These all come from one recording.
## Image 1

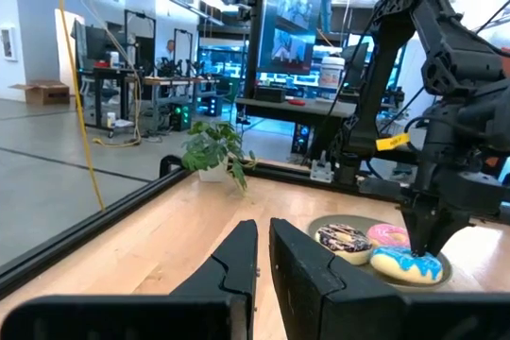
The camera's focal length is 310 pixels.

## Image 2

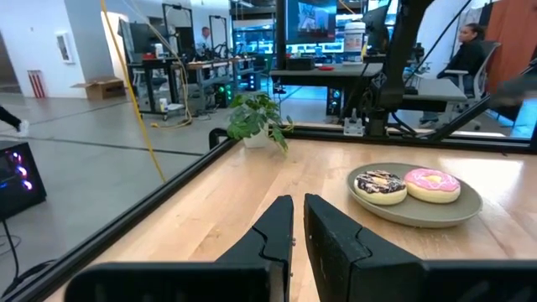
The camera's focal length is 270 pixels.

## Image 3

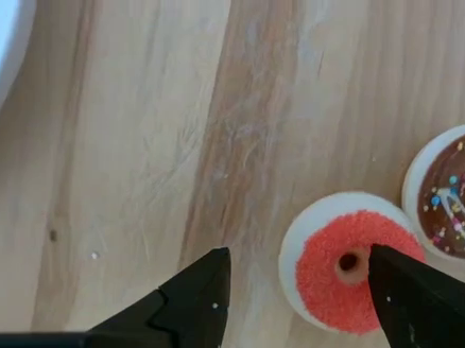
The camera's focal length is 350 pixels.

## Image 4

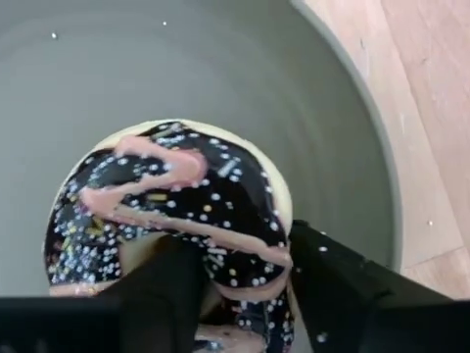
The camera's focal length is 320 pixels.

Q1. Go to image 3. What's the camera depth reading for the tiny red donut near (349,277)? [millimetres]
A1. 115 mm

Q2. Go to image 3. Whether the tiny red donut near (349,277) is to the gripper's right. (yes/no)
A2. yes

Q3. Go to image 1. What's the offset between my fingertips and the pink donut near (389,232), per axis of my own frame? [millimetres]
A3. right by 223 mm / down by 183 mm / forward by 299 mm

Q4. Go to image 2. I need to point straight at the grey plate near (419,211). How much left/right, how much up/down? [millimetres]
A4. right by 206 mm / down by 158 mm

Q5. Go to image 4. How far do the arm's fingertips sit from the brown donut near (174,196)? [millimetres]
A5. 40 mm

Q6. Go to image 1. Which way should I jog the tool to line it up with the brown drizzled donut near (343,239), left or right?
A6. right

